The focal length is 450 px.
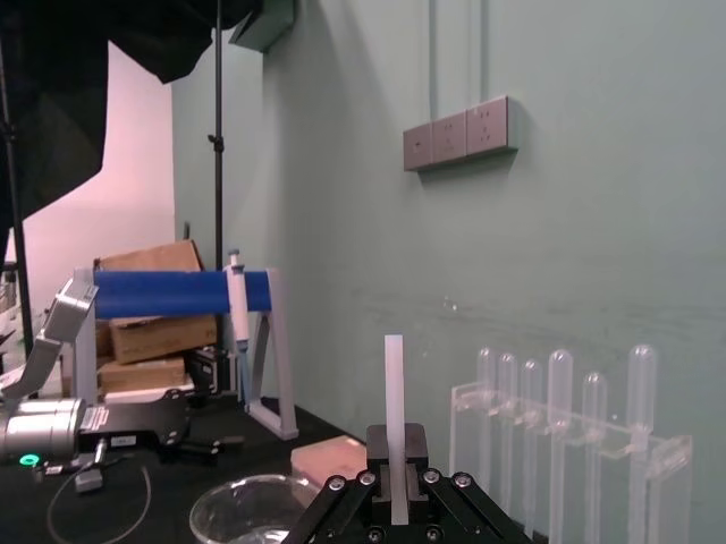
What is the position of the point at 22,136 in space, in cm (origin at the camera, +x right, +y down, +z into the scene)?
(-88.2, -36.5, 112.9)

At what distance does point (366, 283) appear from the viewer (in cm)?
114.1

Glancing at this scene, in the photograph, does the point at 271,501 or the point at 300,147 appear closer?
the point at 271,501

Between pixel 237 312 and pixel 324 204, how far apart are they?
0.66 metres

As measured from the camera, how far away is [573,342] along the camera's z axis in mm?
708

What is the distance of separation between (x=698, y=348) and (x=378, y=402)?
0.71m

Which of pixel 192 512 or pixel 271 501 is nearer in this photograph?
pixel 192 512

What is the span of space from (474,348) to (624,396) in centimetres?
27.8

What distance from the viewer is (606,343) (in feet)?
2.19

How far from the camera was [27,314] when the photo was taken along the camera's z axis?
3.479ft

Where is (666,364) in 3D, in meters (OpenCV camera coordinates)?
(0.407, 0.116, 0.603)

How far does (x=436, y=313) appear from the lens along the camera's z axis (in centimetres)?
95.0

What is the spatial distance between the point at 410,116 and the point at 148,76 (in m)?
2.24

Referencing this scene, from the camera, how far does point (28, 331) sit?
3.512ft

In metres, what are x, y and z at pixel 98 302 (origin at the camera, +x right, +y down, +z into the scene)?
(-0.361, 0.031, 0.594)

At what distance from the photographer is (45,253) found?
2299 millimetres

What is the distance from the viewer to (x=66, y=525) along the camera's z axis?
1.565ft

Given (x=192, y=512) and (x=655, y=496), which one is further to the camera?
(x=192, y=512)

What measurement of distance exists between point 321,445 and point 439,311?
17.90 inches

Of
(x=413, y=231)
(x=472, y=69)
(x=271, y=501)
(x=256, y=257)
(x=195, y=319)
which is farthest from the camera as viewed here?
(x=195, y=319)

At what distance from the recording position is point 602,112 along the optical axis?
66.2cm

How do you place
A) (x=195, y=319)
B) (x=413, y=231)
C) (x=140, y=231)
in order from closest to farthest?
(x=413, y=231) → (x=195, y=319) → (x=140, y=231)

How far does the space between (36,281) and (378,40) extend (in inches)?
86.25
